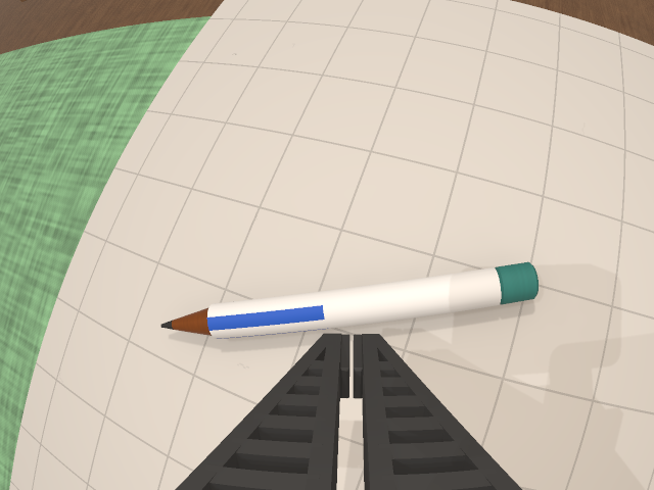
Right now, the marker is 1.3 inches from the gripper tips.
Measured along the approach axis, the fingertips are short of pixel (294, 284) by 2.0 inches.
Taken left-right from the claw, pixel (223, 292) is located 1.9 inches to the left.
